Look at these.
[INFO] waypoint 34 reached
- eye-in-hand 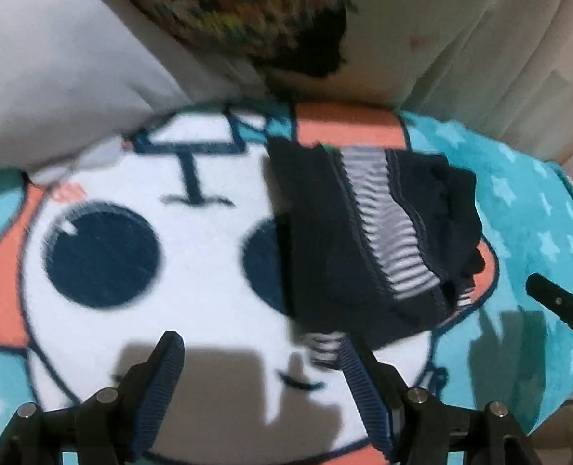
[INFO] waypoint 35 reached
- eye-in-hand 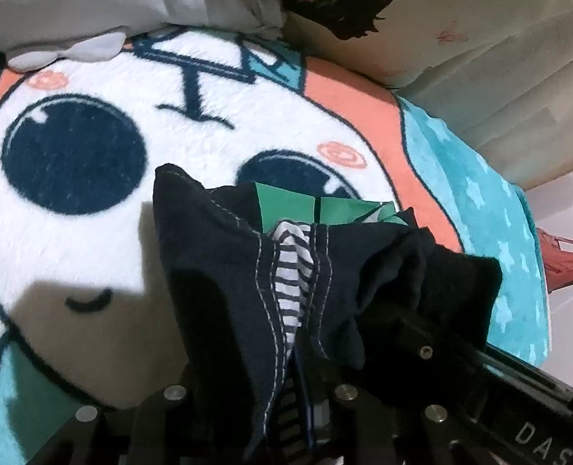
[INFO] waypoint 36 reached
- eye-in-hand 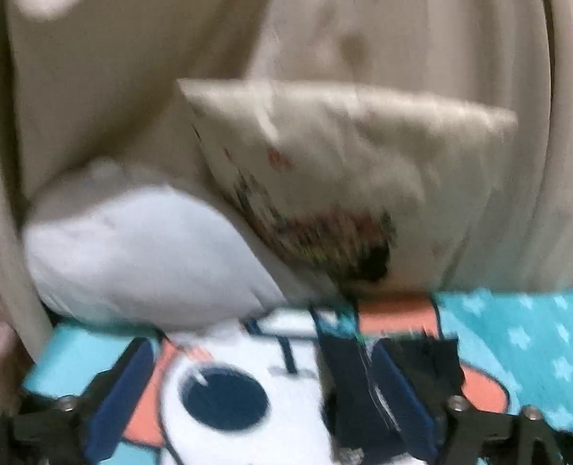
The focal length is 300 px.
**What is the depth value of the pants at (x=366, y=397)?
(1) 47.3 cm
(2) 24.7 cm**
(2)

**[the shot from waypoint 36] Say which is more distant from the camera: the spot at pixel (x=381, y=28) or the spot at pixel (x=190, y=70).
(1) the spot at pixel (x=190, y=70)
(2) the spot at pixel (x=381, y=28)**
(1)

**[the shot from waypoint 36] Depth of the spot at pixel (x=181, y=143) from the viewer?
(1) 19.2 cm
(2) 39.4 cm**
(2)

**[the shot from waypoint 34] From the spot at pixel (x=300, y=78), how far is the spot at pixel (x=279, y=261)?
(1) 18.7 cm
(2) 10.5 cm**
(1)

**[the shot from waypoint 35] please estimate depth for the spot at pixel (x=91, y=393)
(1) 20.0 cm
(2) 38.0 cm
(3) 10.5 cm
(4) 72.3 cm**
(3)

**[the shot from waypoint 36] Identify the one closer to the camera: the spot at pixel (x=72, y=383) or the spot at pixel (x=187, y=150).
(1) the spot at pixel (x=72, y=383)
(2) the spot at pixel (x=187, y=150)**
(1)

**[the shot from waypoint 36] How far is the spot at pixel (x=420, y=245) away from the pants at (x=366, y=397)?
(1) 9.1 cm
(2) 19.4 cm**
(2)

